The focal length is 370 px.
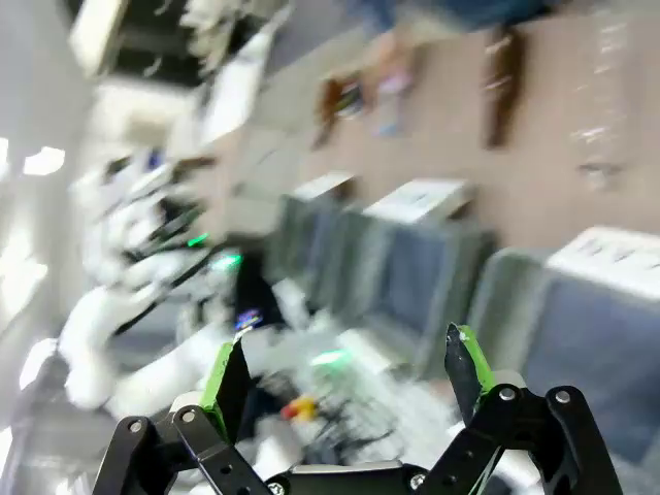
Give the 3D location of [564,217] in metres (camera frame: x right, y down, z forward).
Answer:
(0.289, -0.048, 0.410)

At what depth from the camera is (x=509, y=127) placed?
0.50 m

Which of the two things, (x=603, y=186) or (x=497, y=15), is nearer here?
(x=603, y=186)

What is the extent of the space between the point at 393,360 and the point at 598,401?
12.03 inches

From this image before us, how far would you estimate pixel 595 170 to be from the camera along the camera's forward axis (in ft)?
1.23

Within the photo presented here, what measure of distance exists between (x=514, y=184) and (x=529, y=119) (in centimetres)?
10.2

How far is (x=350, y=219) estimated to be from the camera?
2.244ft

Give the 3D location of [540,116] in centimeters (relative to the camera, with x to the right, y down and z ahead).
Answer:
(29.2, -19.7, 45.1)

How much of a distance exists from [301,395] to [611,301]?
1.01 metres

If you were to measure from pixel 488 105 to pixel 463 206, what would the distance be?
17.4 centimetres

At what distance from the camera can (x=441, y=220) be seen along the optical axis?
0.51m

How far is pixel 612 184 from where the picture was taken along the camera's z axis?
0.35m

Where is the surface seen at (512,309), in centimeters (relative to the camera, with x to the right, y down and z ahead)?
(21.7, 6.7, 42.1)

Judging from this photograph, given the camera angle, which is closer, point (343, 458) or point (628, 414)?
point (628, 414)

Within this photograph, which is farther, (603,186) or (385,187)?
(385,187)

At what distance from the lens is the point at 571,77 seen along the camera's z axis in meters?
0.40

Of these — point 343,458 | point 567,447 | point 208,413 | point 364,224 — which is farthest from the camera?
point 343,458

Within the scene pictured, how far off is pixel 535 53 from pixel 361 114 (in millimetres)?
504

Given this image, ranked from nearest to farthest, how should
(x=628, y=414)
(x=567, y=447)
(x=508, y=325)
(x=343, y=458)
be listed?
(x=567, y=447) → (x=628, y=414) → (x=508, y=325) → (x=343, y=458)

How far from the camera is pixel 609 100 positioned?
353 millimetres

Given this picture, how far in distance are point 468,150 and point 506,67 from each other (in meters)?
0.15

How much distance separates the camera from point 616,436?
297mm

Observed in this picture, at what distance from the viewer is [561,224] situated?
41.2 cm
